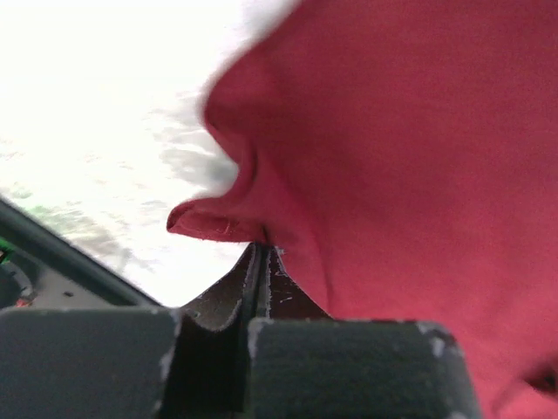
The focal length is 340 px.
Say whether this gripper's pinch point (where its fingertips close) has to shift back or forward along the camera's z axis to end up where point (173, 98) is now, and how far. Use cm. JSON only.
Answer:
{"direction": "back", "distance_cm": 1.8}

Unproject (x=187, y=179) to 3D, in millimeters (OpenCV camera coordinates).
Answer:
(-43, -15, 160)

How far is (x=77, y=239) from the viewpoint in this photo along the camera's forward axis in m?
0.196

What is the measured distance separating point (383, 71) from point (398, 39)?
0.011 m

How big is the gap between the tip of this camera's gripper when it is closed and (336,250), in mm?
60

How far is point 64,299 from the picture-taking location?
8.93 inches

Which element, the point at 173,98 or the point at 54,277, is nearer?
the point at 173,98

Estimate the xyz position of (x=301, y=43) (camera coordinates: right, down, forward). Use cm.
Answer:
(0.8, -5.7, 11.6)

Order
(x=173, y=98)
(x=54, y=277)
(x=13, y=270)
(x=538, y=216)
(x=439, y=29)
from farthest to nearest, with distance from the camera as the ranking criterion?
(x=54, y=277) > (x=13, y=270) > (x=538, y=216) > (x=173, y=98) > (x=439, y=29)

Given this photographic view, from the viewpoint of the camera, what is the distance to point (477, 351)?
0.886 feet

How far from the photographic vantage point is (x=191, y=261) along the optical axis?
0.206m

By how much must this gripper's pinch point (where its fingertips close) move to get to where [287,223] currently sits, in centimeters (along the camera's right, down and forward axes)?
(1.1, -1.2, 2.0)

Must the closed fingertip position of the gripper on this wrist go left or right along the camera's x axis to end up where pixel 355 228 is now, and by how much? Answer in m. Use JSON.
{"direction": "right", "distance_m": 0.047}

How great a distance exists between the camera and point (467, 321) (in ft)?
0.783

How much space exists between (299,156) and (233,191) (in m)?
0.036

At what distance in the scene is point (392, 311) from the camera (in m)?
0.234

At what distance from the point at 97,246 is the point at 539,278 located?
0.261 meters

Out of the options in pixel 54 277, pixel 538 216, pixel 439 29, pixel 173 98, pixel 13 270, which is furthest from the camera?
pixel 54 277

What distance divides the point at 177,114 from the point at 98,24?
0.039 m

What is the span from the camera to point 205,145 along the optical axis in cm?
14.6

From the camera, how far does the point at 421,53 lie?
116mm

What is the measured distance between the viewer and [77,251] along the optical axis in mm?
204

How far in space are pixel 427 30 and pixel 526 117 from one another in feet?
0.184

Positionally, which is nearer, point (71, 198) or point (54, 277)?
point (71, 198)

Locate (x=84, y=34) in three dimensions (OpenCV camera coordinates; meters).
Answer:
(-0.067, -0.061, 0.116)

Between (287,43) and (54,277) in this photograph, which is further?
(54,277)

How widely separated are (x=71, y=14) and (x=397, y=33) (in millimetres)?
108
